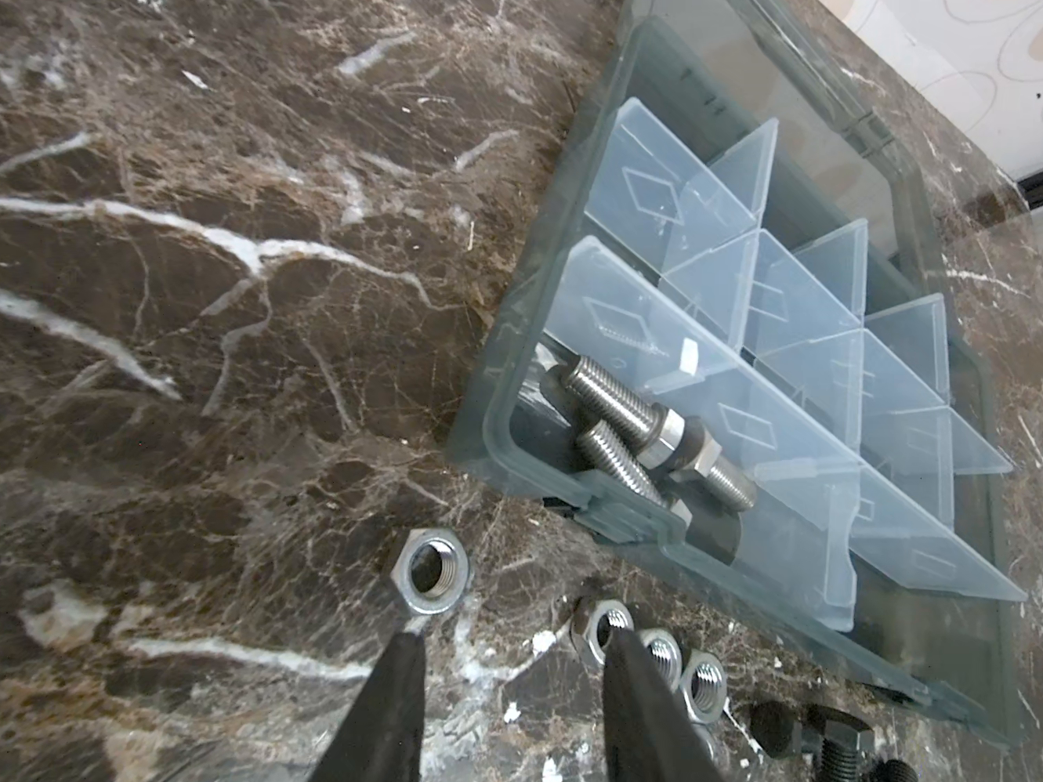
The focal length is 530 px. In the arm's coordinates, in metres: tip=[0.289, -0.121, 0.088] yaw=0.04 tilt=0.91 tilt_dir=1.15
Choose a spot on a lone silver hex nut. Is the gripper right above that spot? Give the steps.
Lone silver hex nut: pixel (429, 570)
Going straight down, the gripper lands at: (372, 619)
Gap right in the image ≈ 0.018 m
Gap up in the image ≈ 0.013 m
Image right, in the arm's axes = (cos(yaw), sin(yaw)) = (cos(0.04), sin(0.04)) = (0.999, 0.040)
Image up, in the arm's axes = (-sin(yaw), cos(yaw)) = (-0.040, 0.999)
Move = gap right × image right + gap up × image up = 0.018 × (0.999, 0.040) + 0.013 × (-0.040, 0.999) = (0.017, 0.014) m
Goal = tip + move = (0.289, -0.121) + (0.017, 0.014) = (0.306, -0.107) m
Length of the move = √(0.017² + 0.014²) = 0.022 m
Lined up (within 0.02 m)? 0.022 ≥ 0.02, so no
